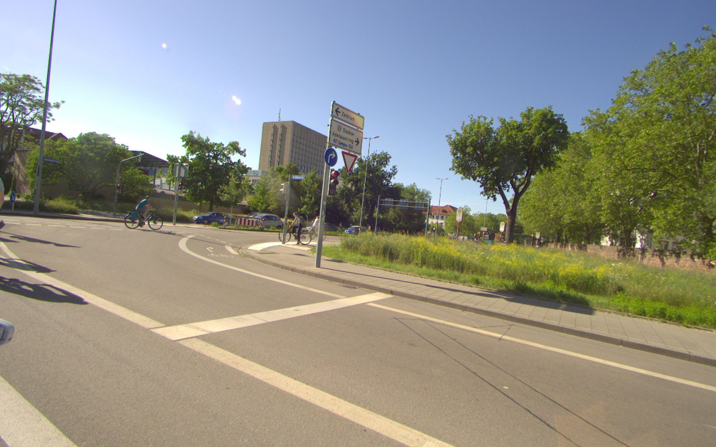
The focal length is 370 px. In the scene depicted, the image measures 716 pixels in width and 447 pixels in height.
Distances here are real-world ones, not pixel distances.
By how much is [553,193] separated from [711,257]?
2553 cm

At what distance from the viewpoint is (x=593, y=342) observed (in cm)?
711

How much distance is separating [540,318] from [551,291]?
3281 mm

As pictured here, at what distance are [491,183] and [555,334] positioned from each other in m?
18.5

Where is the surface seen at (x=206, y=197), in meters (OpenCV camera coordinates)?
(-21.01, -4.73, 50.42)

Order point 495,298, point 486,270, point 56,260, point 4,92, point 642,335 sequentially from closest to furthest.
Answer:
point 642,335
point 56,260
point 495,298
point 486,270
point 4,92

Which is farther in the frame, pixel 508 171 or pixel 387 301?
pixel 508 171

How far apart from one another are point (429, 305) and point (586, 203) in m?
34.8

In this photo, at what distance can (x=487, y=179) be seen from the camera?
25092 millimetres

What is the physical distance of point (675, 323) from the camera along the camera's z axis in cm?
894

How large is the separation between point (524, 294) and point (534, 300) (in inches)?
21.5

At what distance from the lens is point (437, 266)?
1377 centimetres

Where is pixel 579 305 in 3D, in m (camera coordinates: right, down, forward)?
(5.97, 1.88, 10.00)

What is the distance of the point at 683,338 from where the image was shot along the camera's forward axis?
777cm

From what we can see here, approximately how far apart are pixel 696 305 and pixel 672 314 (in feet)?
4.83

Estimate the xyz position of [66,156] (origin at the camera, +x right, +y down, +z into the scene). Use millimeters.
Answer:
(-30286, -7655, 38013)

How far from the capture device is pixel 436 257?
14046mm

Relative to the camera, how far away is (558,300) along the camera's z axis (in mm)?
10245

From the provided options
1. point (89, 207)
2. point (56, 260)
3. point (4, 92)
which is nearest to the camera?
point (56, 260)

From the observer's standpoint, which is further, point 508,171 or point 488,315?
point 508,171

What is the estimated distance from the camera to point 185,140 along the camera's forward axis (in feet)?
167

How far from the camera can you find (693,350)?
6.87 meters

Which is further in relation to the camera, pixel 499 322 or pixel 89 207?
pixel 89 207
